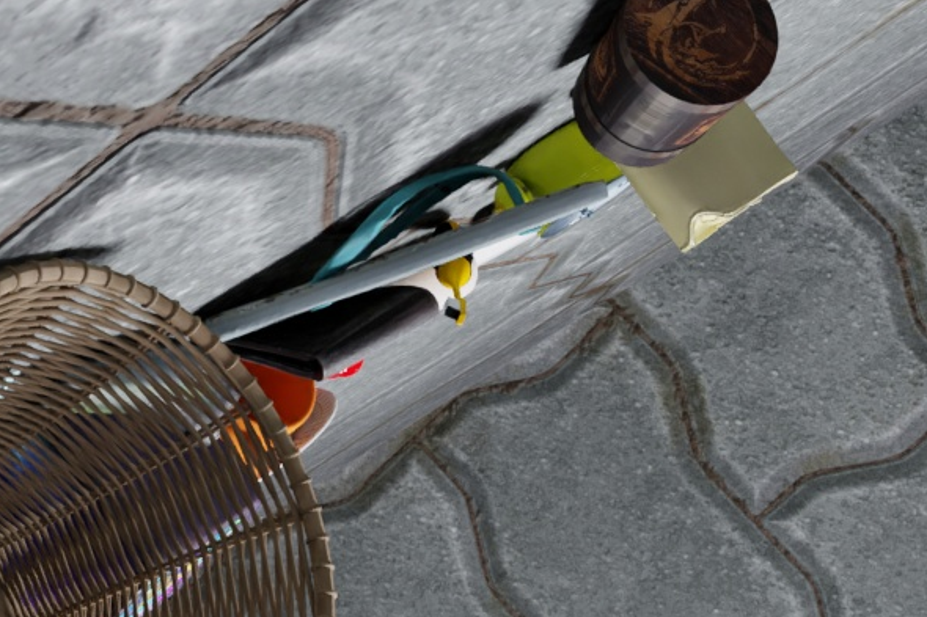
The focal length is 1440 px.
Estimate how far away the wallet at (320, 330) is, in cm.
92.2
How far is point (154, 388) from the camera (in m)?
0.78
